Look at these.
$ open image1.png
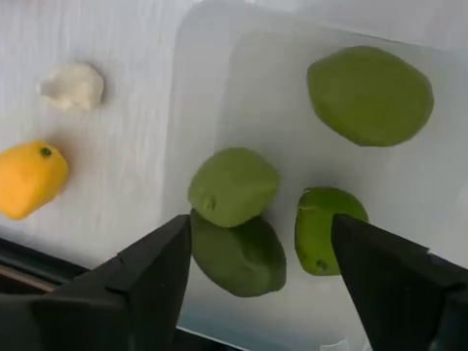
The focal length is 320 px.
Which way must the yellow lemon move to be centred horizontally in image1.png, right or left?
right
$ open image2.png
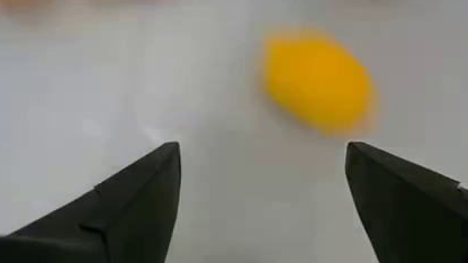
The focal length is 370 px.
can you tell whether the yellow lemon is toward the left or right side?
right
